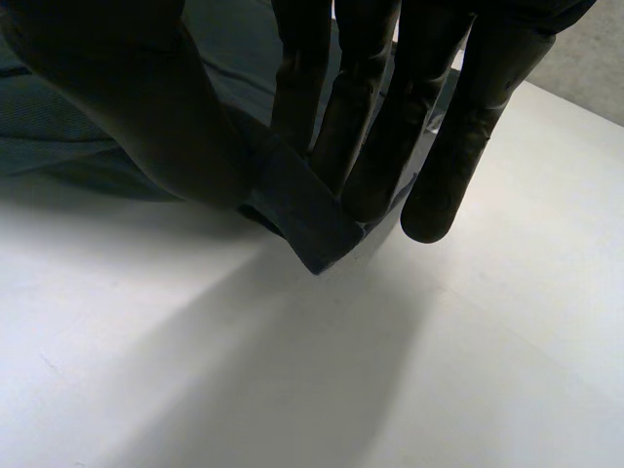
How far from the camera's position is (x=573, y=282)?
245 millimetres

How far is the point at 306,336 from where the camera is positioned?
0.548 ft

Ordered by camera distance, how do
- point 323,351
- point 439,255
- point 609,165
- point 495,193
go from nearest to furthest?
point 323,351 → point 439,255 → point 495,193 → point 609,165

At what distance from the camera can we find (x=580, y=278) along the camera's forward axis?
25.0 centimetres

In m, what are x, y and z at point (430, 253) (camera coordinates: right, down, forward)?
(0.072, 0.013, 0.229)

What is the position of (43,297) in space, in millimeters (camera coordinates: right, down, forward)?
(-104, 26, 150)

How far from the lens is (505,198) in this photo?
299 millimetres

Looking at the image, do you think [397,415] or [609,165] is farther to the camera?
[609,165]

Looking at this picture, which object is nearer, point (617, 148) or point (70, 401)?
point (70, 401)

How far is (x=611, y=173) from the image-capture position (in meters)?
0.41

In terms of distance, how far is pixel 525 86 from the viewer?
1.906 feet

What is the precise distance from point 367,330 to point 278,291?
0.04 meters

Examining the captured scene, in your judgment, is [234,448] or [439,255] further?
[439,255]

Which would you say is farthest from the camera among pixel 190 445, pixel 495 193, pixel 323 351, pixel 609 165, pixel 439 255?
pixel 609 165

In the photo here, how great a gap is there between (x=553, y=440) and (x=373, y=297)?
0.315 feet

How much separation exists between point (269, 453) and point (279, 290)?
68 mm

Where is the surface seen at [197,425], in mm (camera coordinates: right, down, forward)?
(-39, 68, 134)

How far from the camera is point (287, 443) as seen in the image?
137mm

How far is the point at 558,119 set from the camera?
0.51 metres

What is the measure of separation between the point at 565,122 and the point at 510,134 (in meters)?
0.16

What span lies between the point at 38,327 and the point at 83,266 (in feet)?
0.10

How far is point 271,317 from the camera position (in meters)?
0.17

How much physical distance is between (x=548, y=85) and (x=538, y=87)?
0.01m
